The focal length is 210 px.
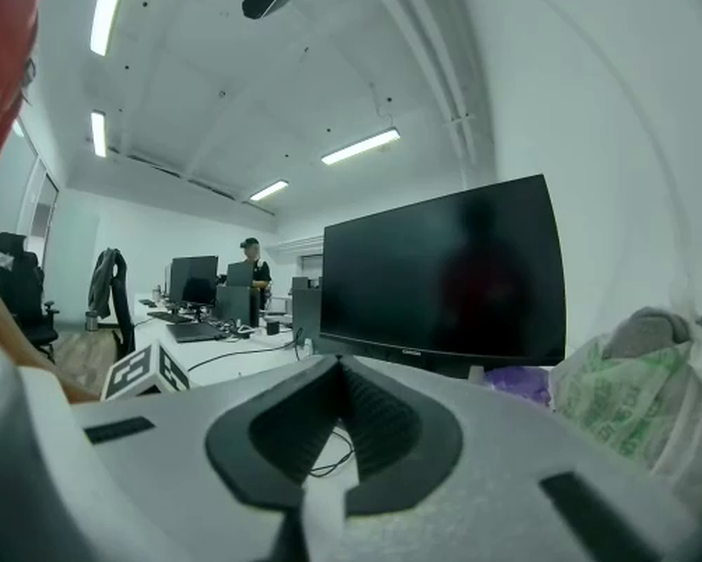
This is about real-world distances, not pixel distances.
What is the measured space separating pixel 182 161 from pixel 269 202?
7.786 ft

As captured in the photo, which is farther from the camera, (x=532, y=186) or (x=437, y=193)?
(x=437, y=193)

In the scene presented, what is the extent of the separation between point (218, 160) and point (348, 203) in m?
2.801

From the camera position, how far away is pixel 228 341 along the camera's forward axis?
883 millimetres

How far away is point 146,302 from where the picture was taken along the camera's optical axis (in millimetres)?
1562

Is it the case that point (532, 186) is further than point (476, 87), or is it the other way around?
point (476, 87)

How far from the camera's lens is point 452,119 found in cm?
178.9

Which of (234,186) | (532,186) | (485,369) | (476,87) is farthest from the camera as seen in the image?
(234,186)

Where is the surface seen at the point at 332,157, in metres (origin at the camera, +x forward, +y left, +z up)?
(2.602, 0.252, 1.711)

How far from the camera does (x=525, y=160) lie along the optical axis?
984 mm

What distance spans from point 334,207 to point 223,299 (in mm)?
3470

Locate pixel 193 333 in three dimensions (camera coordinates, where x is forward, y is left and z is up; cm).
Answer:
(88.6, 76.7, -27.9)

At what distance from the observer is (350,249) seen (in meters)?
0.609

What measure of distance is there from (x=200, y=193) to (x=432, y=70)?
16.396ft

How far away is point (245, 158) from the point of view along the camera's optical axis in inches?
130.88

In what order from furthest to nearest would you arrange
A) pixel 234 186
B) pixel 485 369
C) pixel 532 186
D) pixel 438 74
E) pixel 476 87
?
1. pixel 234 186
2. pixel 476 87
3. pixel 438 74
4. pixel 485 369
5. pixel 532 186

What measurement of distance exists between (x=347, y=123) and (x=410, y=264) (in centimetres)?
310.0

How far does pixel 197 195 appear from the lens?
386.5 centimetres

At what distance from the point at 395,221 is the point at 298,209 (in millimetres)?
5006

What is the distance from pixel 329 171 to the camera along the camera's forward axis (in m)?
3.816

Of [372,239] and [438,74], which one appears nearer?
[372,239]

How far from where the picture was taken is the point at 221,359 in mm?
661

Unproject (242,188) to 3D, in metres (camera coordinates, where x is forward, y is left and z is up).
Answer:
(4.411, 2.635, 2.216)
